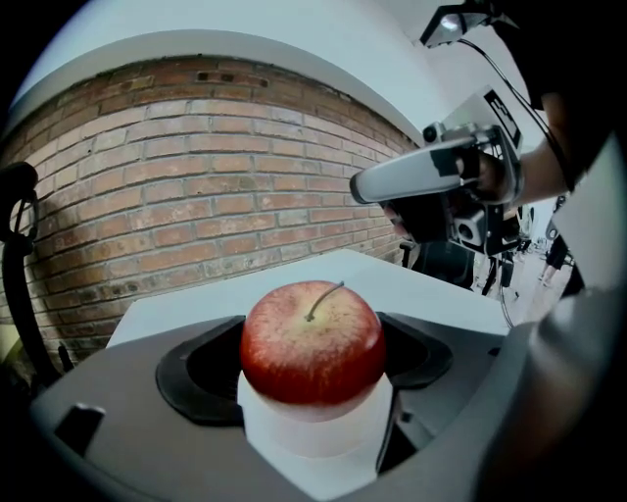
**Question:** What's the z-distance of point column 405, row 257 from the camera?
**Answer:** about 87.2 centimetres

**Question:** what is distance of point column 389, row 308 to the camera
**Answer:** about 27.3 centimetres

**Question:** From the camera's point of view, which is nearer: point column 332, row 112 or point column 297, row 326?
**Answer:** point column 297, row 326

